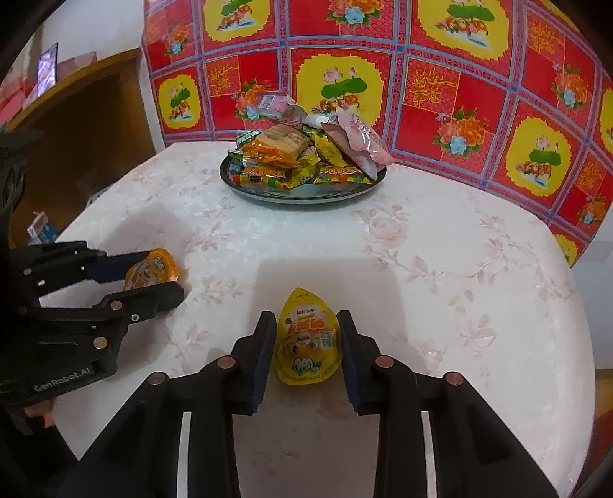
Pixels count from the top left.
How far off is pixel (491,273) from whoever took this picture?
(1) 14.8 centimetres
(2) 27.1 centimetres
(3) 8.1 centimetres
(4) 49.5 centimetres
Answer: (1) 14.8 centimetres
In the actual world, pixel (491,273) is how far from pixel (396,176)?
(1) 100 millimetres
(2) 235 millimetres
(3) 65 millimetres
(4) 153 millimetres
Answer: (4) 153 millimetres
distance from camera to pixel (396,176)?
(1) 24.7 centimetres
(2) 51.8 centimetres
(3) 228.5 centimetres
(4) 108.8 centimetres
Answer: (1) 24.7 centimetres
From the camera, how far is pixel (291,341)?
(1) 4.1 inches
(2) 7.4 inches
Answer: (1) 4.1 inches
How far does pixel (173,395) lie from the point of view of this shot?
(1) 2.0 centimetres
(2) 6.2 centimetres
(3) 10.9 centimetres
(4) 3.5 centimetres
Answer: (2) 6.2 centimetres
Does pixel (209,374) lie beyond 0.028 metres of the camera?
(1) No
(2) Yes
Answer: (2) Yes
